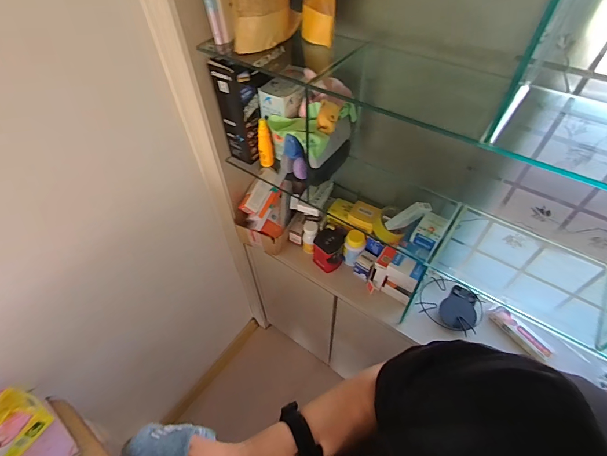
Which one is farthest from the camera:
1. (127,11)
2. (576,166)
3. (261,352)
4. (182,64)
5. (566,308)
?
(261,352)

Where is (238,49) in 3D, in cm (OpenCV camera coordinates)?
(-11.8, -32.6, 59.1)

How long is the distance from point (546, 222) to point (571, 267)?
108 mm

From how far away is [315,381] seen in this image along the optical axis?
1.852 metres

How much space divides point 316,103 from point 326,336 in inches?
33.04

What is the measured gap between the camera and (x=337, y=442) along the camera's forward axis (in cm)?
37.9

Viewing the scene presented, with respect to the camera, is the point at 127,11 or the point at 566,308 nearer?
the point at 566,308

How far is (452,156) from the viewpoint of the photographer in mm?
712

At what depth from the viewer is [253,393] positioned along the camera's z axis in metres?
1.804

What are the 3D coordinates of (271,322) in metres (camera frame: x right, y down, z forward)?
(-0.142, 0.422, 1.454)

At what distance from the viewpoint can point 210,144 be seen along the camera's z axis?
2.538 ft

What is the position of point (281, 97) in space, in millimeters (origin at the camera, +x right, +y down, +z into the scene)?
(-48, -282, 699)

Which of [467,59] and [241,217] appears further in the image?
[241,217]

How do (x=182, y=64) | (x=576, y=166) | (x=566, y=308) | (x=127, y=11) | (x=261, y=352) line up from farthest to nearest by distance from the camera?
(x=261, y=352) > (x=127, y=11) > (x=566, y=308) > (x=182, y=64) > (x=576, y=166)

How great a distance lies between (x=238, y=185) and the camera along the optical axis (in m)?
0.952

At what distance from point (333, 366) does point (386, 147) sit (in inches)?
35.72

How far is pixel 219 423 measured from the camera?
1.685 metres

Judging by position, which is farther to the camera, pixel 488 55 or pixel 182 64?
pixel 182 64

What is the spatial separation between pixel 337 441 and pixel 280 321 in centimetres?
103.8

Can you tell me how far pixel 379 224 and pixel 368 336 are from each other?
0.380 metres

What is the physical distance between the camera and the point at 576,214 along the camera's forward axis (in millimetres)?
591

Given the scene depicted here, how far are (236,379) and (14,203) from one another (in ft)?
4.654

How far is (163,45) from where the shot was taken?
0.621 m
